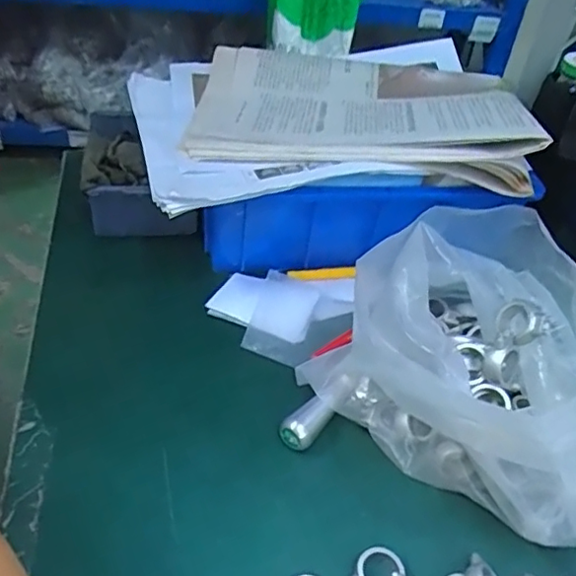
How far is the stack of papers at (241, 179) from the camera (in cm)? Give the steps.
Edges: (135, 122), (460, 69)
Actual size ≈ 28.9 cm
Apparent size = sqrt((460 - 135)^2 + (122 - 69)^2) = 329 px
Focal length ≈ 580 px
Depth = focal length * actual size / apparent size = 580 * 28.9 / 329 = 50.9 cm
